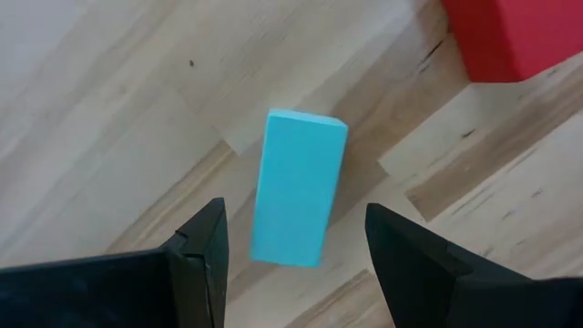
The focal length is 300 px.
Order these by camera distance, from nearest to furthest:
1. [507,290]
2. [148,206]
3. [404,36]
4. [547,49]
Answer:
[507,290] → [547,49] → [404,36] → [148,206]

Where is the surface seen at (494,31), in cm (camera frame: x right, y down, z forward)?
(7.2, -4.9, 10.5)

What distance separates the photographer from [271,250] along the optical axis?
0.122m

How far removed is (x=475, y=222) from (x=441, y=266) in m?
0.110

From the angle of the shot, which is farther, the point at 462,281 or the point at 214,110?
the point at 214,110

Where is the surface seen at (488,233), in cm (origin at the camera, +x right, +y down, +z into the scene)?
(10.2, 3.5, 15.2)

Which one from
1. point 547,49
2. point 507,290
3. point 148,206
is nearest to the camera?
point 507,290

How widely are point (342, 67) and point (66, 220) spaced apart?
0.511 feet

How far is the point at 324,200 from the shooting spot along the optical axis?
0.116 meters

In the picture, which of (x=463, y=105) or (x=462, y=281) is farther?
(x=463, y=105)

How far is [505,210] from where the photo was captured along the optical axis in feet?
0.488

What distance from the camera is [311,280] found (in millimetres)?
160

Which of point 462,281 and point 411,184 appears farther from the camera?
point 411,184

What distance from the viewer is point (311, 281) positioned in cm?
16.0

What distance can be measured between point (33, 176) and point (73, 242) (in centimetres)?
3.8

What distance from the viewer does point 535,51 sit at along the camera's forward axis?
4.02 inches

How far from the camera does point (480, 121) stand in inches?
5.36

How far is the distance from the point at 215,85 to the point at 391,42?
0.259 feet

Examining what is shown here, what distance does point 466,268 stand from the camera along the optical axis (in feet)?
0.199

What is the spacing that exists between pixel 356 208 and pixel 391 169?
0.026 m

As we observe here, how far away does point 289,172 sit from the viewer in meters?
0.114

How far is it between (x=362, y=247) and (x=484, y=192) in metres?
0.067

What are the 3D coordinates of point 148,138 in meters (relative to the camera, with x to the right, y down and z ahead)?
(-0.068, -0.013, 0.138)
